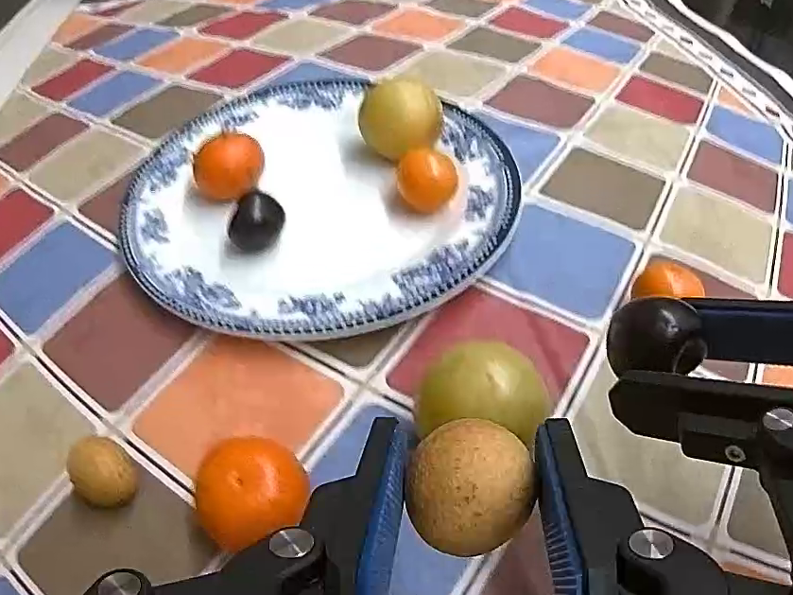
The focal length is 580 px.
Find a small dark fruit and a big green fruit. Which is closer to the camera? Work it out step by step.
Small dark fruit: at (258, 219), depth ≈ 25.9 cm
Big green fruit: at (489, 381), depth ≈ 18.7 cm
Depths: 18.7 < 25.9
Closer: big green fruit
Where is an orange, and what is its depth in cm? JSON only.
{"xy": [252, 483], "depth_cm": 16.2}
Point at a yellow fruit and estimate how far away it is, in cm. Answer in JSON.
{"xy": [468, 488], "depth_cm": 10.4}
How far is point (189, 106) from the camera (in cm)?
37.1
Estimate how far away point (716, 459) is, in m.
0.120
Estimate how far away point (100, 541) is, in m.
0.167
